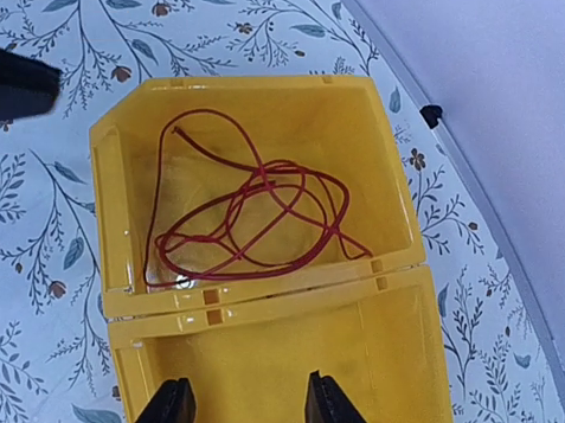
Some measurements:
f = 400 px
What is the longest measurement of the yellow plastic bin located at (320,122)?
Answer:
17.9 centimeters
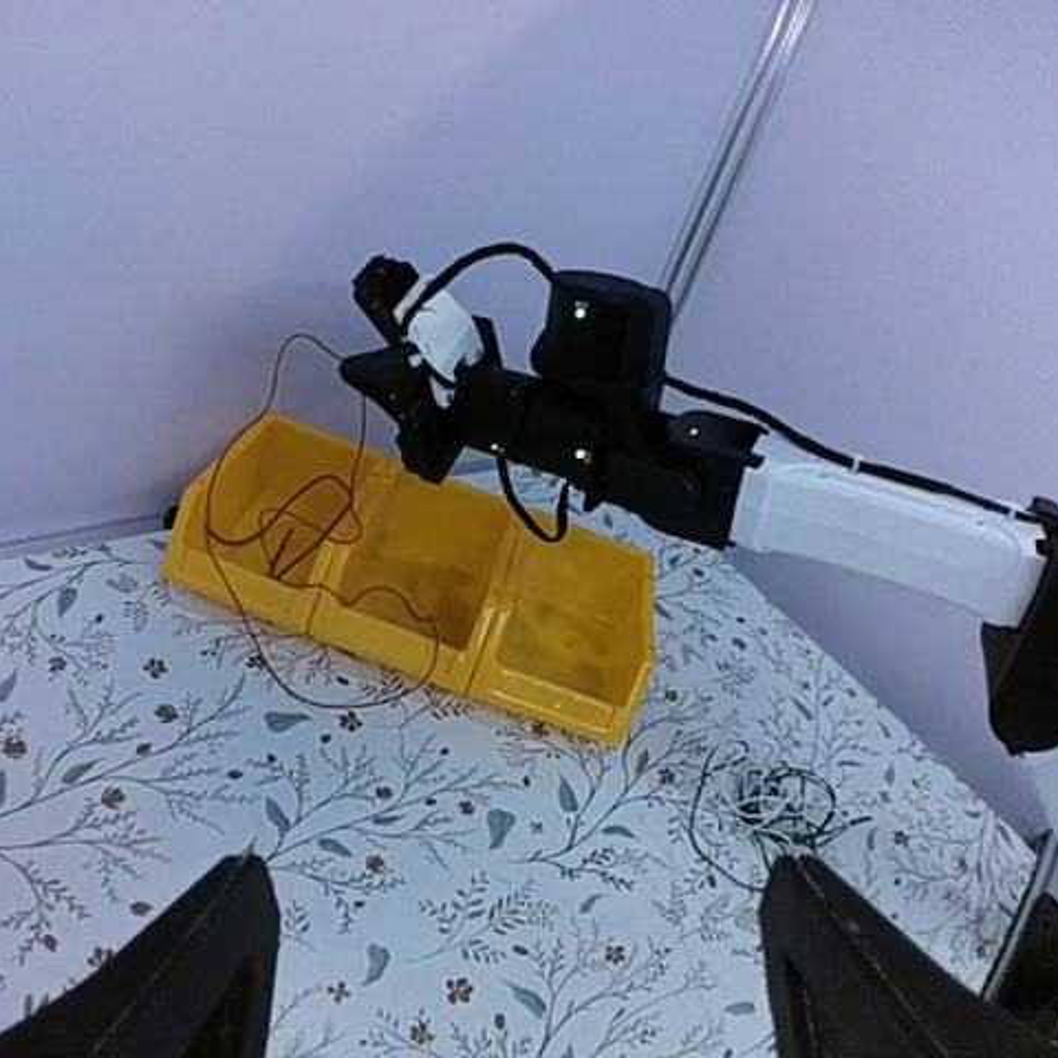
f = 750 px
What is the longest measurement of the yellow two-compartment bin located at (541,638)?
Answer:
36.5 centimeters
